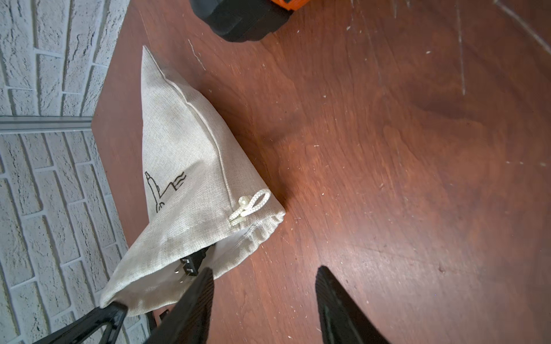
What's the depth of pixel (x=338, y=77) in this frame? 0.155m
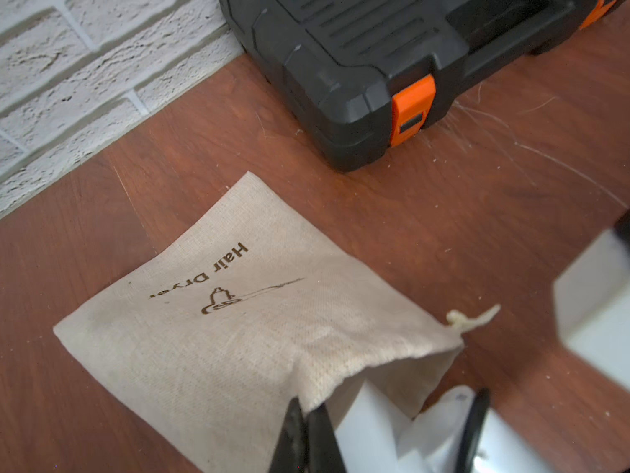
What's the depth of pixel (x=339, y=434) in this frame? 0.118m
